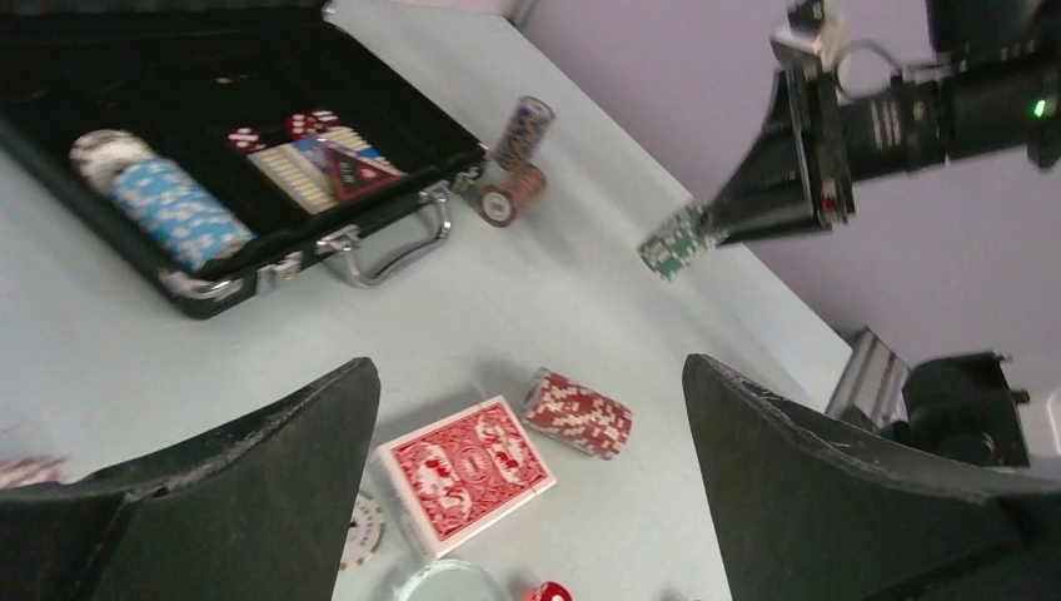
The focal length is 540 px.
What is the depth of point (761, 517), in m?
0.10
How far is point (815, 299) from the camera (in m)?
0.77
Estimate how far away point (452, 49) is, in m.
0.68
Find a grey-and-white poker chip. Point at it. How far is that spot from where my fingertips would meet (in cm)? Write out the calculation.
Where the fingertips would meet: at (525, 366), depth ~ 14.9 cm
Grey-and-white poker chip: at (365, 520), depth ~ 27.5 cm
Forward = object depth - fingertip depth = 27.5 - 14.9 = 12.6 cm
Right of the fingertips ~ -8.4 cm
Down from the fingertips ~ 9.4 cm
Straight-line distance = sqrt(forward**2 + right**2 + down**2) = sqrt(12.6**2 + (-8.4)**2 + 9.4**2) = 17.8 cm
